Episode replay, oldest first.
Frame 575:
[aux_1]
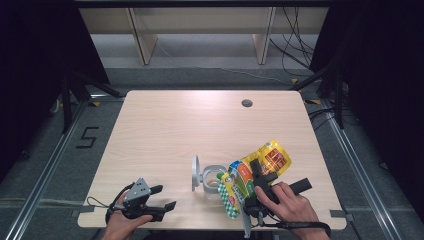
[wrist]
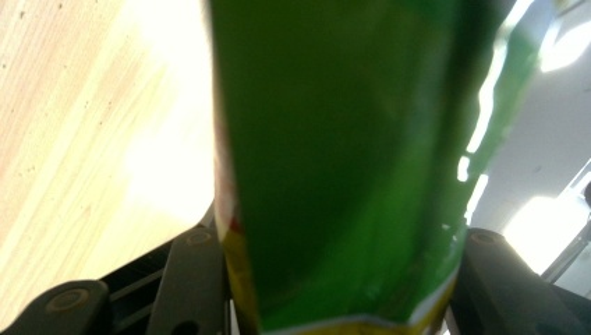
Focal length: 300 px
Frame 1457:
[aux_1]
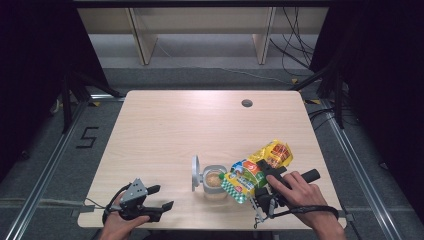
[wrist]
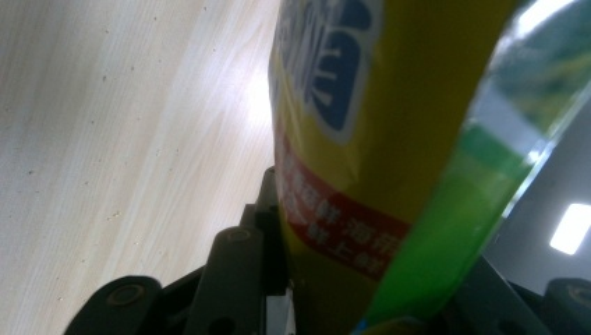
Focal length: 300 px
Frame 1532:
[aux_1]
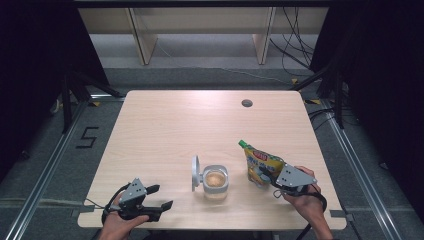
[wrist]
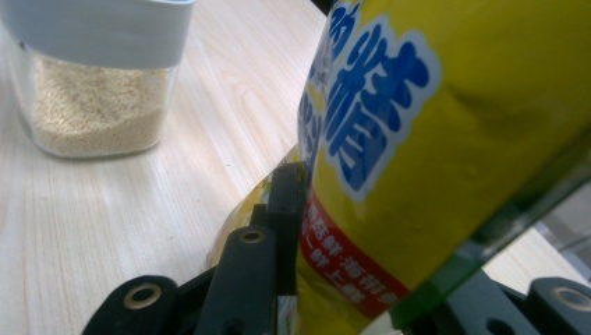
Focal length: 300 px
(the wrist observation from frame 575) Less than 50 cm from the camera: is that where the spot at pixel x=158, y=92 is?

Yes

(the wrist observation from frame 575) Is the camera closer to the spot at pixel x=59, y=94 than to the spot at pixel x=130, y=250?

Yes

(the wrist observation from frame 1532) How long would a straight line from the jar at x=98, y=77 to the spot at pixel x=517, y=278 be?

Roughly 39.1 cm.

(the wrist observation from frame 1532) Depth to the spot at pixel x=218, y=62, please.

Looks like 31.8 cm.

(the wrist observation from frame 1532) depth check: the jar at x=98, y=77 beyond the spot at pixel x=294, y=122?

No

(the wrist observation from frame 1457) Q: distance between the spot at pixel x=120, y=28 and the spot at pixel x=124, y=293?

Roughly 16.2 cm in a straight line.

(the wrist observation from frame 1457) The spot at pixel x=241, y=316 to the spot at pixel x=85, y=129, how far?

Estimated: 17.1 cm.

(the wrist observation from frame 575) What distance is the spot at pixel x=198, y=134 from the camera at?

It's roughly 38.6 cm from the lens.

